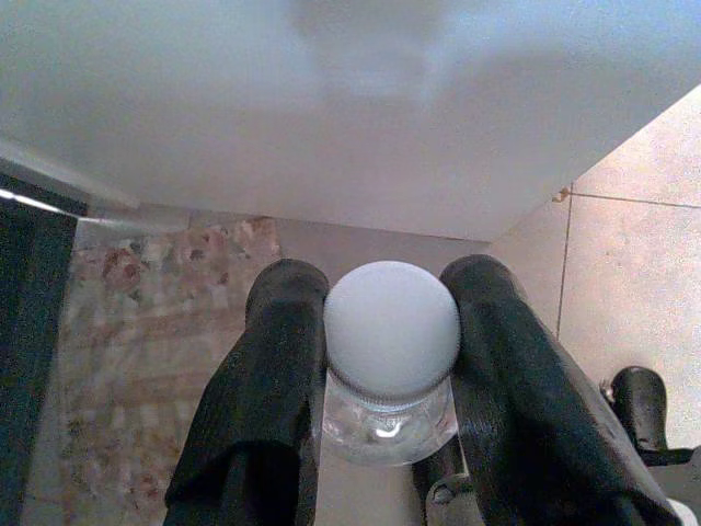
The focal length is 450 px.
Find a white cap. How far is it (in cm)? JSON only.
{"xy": [390, 315], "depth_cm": 8.2}
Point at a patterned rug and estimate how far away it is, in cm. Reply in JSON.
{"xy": [154, 304], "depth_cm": 67.7}
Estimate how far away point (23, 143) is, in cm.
42.7
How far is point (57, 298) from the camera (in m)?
0.68
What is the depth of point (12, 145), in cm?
43.9
